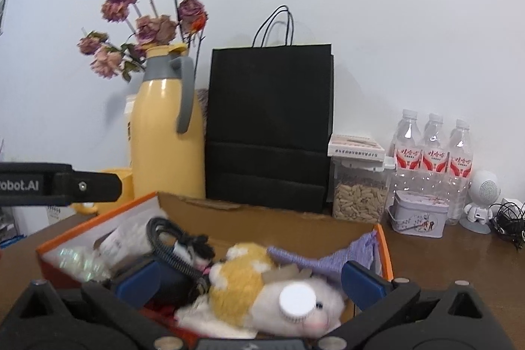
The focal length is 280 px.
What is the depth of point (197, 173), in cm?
49.1
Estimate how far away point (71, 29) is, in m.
0.755
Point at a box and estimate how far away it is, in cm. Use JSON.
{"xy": [385, 252], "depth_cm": 24.9}
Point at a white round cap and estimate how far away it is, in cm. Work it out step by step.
Pixel: (297, 301)
Opposite edges: (278, 300), (316, 300)
Apparent span = 316 − 278 = 38 px
Physical span ≈ 2.8 cm
Depth = focal length × physical span ÷ apparent span = 280 × 2.8 ÷ 38 = 20.6 cm
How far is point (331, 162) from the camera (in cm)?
49.8
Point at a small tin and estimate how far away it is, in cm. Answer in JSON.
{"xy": [417, 214], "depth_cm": 43.5}
